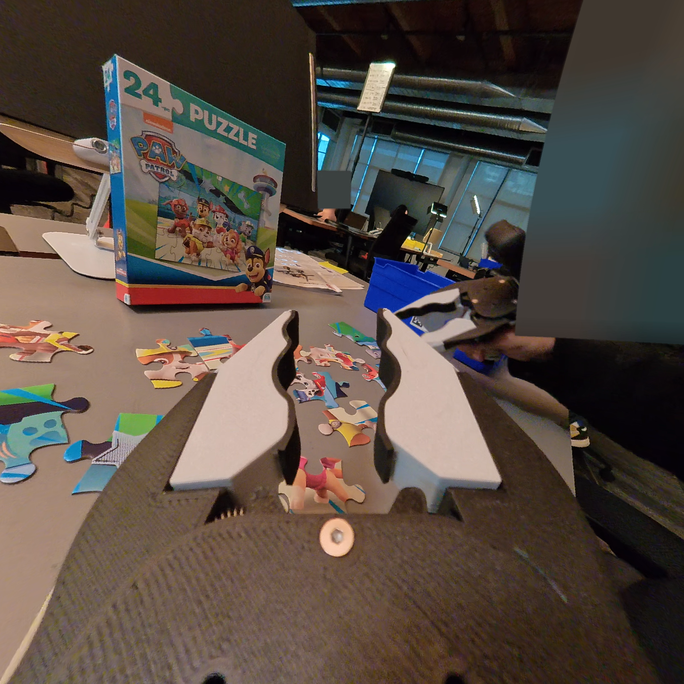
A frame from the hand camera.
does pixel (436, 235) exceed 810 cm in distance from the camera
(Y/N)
N.
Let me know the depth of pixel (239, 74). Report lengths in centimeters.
38.8 cm.
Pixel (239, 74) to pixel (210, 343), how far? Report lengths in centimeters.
37.4 cm.
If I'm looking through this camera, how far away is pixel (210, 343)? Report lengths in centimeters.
30.0 cm.
